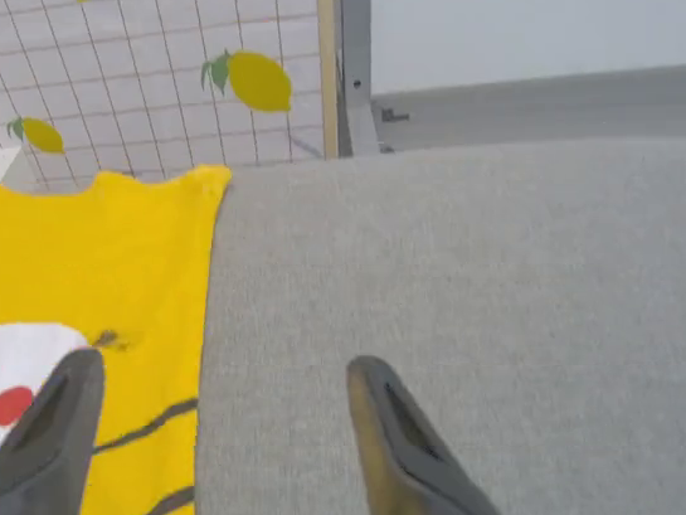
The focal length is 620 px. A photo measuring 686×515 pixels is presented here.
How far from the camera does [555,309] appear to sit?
29.5cm

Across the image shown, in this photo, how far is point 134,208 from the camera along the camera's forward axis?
367 millimetres

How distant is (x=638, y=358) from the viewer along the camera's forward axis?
274 millimetres

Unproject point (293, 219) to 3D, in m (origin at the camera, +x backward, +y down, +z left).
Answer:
(-0.353, -0.021, 0.027)

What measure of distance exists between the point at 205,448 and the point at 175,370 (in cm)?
4.3

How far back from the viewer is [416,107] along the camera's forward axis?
108.3 cm

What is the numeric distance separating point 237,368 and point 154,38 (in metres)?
0.652

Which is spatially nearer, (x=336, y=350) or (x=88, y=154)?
(x=336, y=350)

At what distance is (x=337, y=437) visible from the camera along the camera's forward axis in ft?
0.781

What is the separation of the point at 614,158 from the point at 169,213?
10.11 inches

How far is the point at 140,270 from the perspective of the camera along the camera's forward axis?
1.041 ft

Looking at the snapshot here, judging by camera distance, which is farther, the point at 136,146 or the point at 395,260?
the point at 136,146

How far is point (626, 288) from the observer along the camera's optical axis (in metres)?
0.305

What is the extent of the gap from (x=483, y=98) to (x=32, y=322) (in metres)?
0.920

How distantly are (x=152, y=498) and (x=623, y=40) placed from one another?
1.027 meters

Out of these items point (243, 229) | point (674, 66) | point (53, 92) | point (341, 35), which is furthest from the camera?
point (674, 66)

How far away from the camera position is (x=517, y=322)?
0.940 feet

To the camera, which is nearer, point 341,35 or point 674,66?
point 341,35

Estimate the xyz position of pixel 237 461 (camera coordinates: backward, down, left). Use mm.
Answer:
(-229, 78, 39)

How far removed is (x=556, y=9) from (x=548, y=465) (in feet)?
2.967

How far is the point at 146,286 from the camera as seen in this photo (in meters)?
0.307

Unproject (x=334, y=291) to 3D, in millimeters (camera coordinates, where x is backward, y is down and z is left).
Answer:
(-303, 17, 4)

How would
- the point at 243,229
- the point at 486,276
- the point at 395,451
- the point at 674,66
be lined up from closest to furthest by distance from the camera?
the point at 395,451 < the point at 486,276 < the point at 243,229 < the point at 674,66
